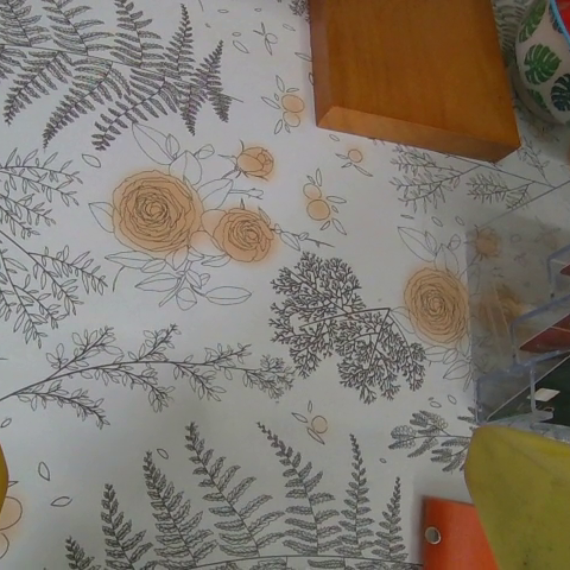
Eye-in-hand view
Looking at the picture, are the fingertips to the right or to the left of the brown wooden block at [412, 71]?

left

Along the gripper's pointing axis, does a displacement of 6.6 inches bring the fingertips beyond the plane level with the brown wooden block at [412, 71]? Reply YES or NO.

NO

